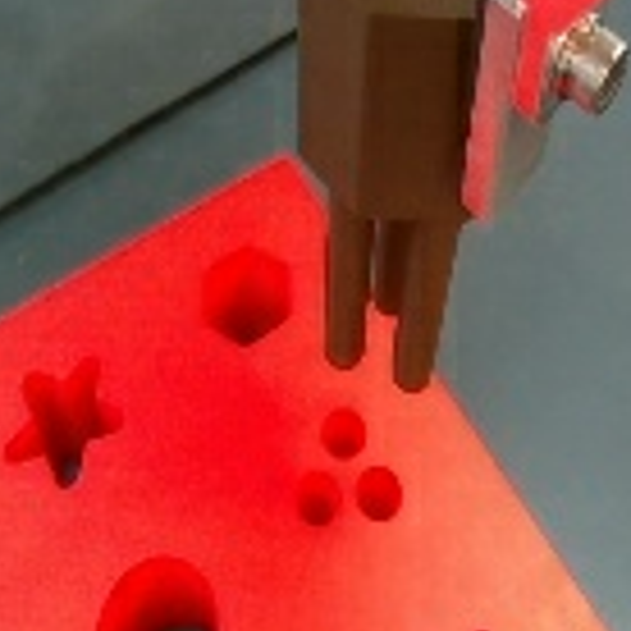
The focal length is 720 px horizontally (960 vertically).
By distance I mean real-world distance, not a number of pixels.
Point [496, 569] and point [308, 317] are 3.7 inches apart.
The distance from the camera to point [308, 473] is 9.6 inches.
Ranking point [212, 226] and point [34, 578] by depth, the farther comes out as point [212, 226].
